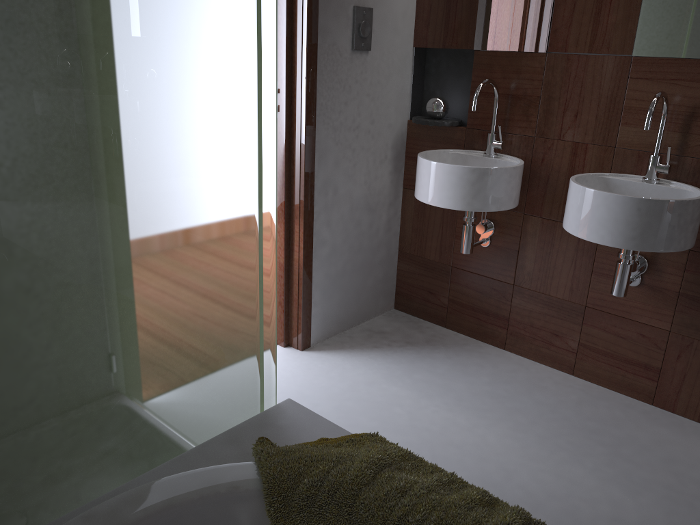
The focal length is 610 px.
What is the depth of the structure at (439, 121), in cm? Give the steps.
Edges: (412, 120), (461, 122)
Real size ≈ 21.9 cm
Apparent size = sqrt((461 - 412)^2 + (122 - 120)^2) = 49 px
Distance from the camera = focal length * real size / apparent size = 610 * 21.9 / 49 = 272.6 cm
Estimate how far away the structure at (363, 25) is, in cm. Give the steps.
Edges: (363, 6), (361, 50)
Real size ≈ 17.5 cm
Apparent size = sqrt((363 - 361)^2 + (50 - 6)^2) = 44 px
Distance from the camera = focal length * real size / apparent size = 610 * 17.5 / 44 = 242.6 cm
